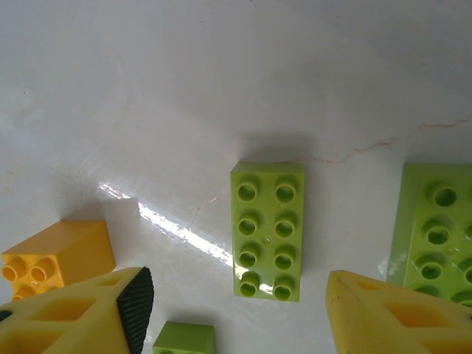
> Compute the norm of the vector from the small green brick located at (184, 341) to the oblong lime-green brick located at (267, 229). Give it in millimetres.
89 millimetres.
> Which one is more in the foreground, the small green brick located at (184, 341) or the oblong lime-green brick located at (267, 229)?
The oblong lime-green brick.
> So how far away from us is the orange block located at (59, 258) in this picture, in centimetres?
13.5 centimetres.
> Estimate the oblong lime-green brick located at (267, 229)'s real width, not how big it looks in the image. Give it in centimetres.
3.2 centimetres.
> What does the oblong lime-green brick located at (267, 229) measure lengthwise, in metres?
0.068 metres.
